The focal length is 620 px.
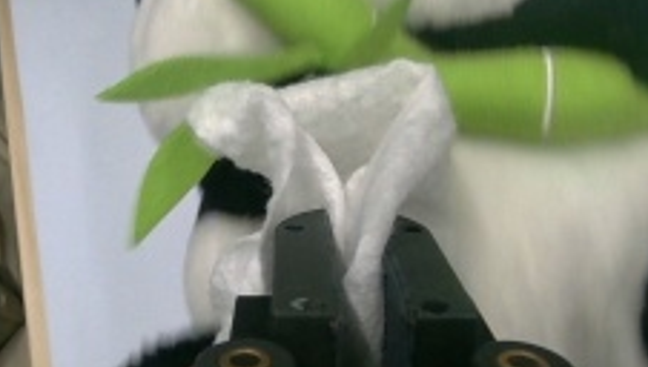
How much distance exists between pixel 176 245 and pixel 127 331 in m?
0.036

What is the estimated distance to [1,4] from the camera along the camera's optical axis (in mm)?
287

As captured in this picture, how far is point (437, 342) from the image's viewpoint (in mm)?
75

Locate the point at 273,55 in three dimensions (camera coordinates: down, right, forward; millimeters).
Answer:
(-27, -11, 135)

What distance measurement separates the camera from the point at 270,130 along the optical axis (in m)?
0.114

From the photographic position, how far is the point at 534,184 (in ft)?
0.437

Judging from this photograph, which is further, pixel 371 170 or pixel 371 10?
pixel 371 10

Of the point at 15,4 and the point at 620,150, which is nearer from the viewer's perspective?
the point at 620,150

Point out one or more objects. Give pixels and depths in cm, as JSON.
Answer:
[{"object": "white wipe", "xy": [351, 130], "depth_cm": 11.8}]

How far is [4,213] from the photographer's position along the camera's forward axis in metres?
0.357

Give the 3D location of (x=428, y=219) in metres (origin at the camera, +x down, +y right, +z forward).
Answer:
(0.007, 0.019, 0.118)

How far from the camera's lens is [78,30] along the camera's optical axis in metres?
0.275

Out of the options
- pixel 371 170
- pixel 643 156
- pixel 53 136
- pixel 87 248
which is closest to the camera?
pixel 371 170

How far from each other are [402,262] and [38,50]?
0.781 feet

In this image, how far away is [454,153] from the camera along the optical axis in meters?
0.121

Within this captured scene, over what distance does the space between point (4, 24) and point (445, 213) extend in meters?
0.248

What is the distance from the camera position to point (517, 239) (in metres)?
0.120
